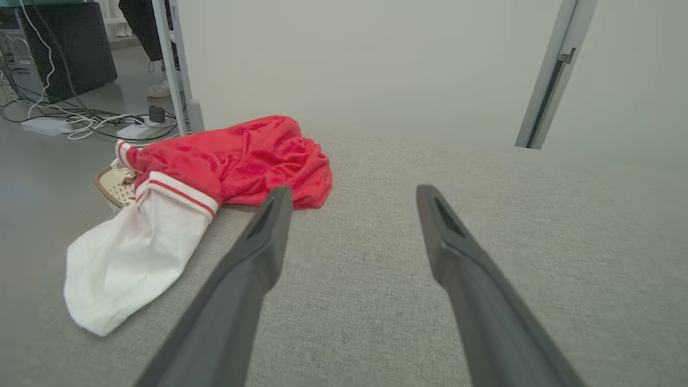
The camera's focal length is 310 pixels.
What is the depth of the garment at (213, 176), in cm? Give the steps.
Physical size ≈ 25.0 cm
Edges: (67, 265), (298, 126)
Apparent size = sqrt((298 - 67)^2 + (265 - 126)^2) = 270 px
Distance from the camera = focal length * physical size / apparent size = 310 * 25.0 / 270 = 28.7 cm
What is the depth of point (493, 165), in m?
0.41
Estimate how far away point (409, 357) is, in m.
0.20
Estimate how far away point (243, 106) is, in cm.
91.9
